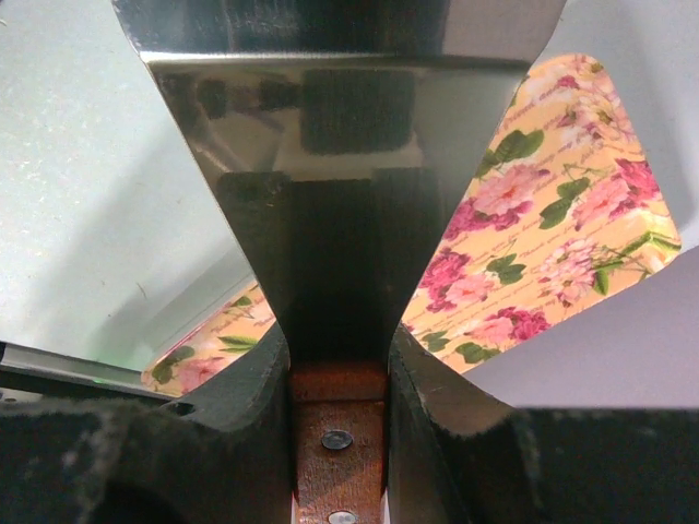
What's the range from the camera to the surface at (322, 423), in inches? Approx. 4.0 in.
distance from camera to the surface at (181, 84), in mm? Approx. 60 mm.
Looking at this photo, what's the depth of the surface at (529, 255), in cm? Approx. 28.9 cm.
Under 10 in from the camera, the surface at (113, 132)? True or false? True.
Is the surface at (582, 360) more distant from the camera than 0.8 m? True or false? False.
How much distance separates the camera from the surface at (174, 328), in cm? Approx. 27.9 cm.
